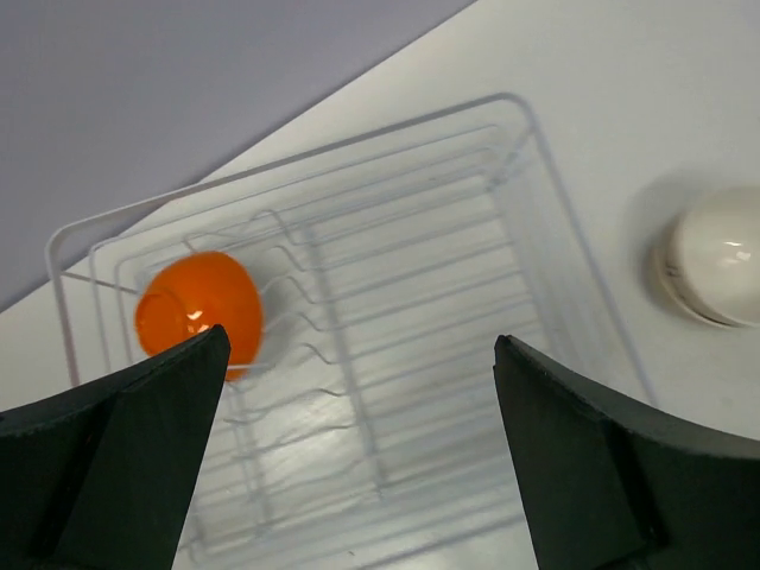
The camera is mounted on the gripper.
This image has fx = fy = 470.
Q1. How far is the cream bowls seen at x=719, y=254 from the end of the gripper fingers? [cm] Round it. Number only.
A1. 43

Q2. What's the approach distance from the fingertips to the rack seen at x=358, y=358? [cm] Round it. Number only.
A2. 15

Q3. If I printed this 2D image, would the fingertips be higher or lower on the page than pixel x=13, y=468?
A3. higher

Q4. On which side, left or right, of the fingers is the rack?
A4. left

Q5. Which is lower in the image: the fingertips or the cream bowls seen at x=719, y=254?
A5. the fingertips

